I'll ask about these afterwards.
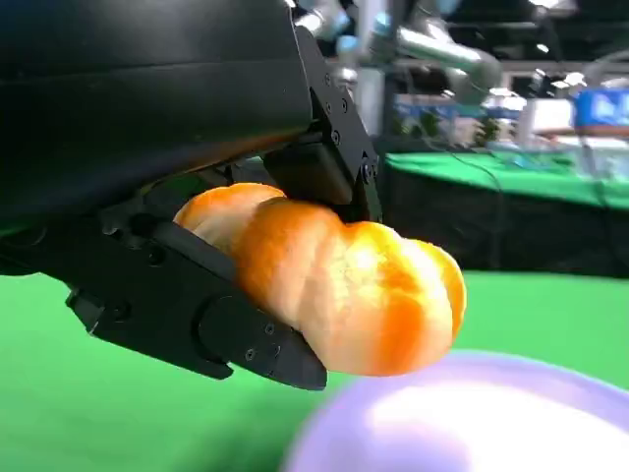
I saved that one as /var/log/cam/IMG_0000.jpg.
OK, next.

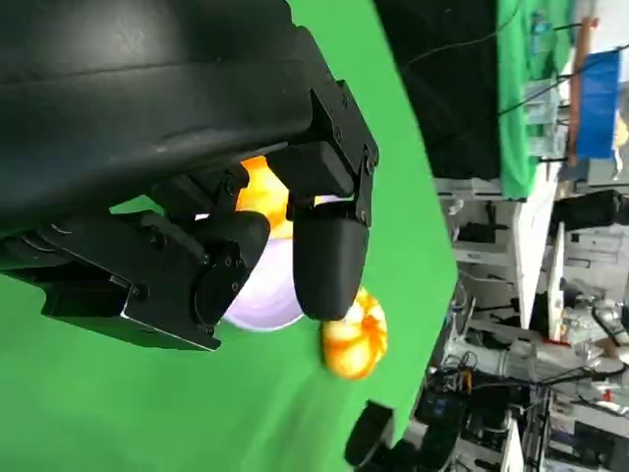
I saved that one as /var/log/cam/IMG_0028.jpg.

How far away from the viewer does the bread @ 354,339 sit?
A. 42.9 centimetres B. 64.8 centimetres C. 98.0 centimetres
A
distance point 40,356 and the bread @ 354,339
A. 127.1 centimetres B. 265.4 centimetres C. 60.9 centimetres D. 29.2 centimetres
D
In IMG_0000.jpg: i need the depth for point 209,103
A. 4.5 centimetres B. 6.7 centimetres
B
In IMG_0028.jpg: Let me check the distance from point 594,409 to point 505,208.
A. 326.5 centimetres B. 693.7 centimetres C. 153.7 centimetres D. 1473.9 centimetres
C
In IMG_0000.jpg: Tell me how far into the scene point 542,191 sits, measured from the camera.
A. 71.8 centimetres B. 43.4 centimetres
A
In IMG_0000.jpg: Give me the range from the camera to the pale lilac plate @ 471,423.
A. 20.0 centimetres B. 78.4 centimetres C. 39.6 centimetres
A
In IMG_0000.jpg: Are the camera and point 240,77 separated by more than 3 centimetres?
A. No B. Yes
B
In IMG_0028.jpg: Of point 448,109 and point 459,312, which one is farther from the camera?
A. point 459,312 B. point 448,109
A
